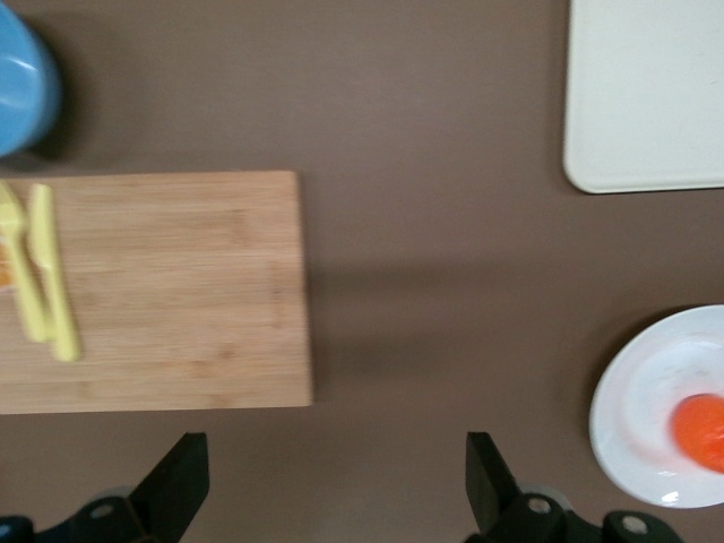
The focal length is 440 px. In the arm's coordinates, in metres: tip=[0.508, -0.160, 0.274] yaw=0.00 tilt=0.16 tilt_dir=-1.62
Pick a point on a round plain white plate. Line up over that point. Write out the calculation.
Round plain white plate: pixel (672, 362)
Where the gripper would land: (356, 270)
Offset right in the image ≈ 0.324 m
Offset up in the image ≈ -0.105 m
Image right, in the arm's axes = (cos(yaw), sin(yaw)) = (cos(0.00), sin(0.00)) = (1.000, 0.000)
Image up, in the arm's axes = (-sin(yaw), cos(yaw)) = (0.000, 1.000)
Move = offset right · image right + offset up · image up = 0.324 · (1.000, 0.000) + (-0.105) · (0.000, 1.000) = (0.324, -0.105) m
Goal = tip + move = (0.508, -0.160) + (0.324, -0.105) = (0.832, -0.265) m
Distance to move = √(0.324² + (-0.105)²) = 0.341 m
Lined up to begin with (within 0.02 m)? 0.341 ≥ 0.02, so no
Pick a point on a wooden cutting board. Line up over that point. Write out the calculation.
Wooden cutting board: pixel (184, 265)
Where the gripper would land: (356, 270)
Offset right in the image ≈ -0.164 m
Offset up in the image ≈ 0.012 m
Image right, in the arm's axes = (cos(yaw), sin(yaw)) = (cos(0.00), sin(0.00)) = (1.000, 0.000)
Image up, in the arm's axes = (-sin(yaw), cos(yaw)) = (0.000, 1.000)
Move = offset right · image right + offset up · image up = -0.164 · (1.000, 0.000) + 0.012 · (0.000, 1.000) = (-0.164, 0.012) m
Goal = tip + move = (0.508, -0.160) + (-0.164, 0.012) = (0.344, -0.148) m
Distance to move = √((-0.164)² + 0.012²) = 0.164 m
Lined up to begin with (within 0.02 m)? 0.164 ≥ 0.02, so no
